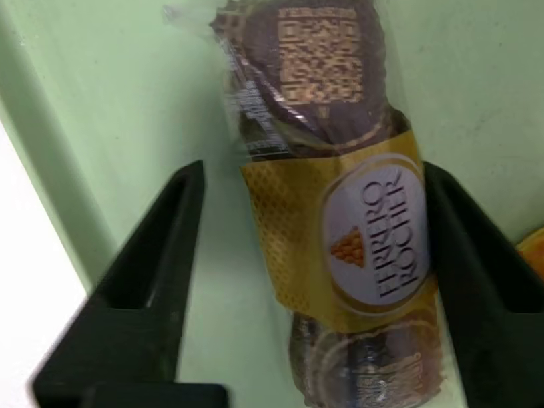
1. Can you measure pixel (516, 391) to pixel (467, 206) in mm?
44
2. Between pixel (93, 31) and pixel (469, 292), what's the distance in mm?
116
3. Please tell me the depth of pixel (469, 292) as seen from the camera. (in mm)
88
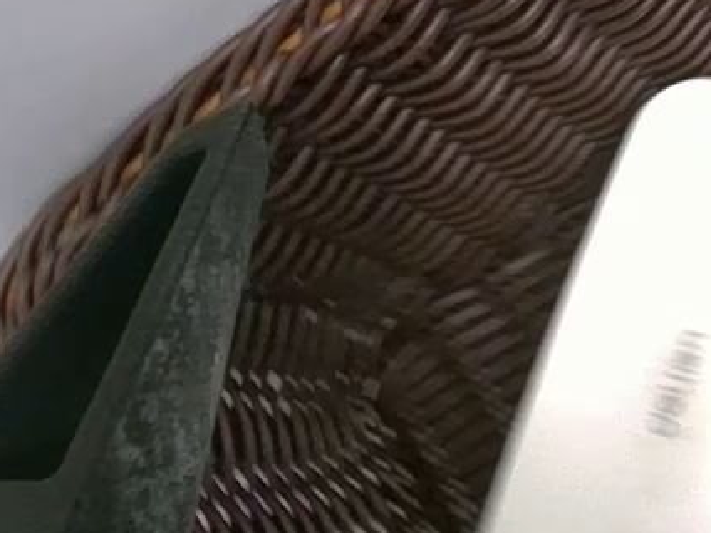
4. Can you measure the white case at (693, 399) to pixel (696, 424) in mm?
5
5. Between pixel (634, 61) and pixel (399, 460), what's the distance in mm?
121
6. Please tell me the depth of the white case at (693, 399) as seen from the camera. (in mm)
215
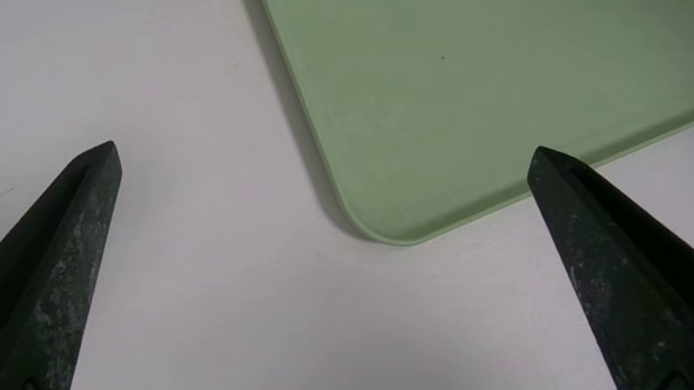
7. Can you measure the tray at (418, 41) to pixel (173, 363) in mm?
209
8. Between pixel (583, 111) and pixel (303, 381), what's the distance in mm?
218
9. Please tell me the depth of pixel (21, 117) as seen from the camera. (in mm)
241
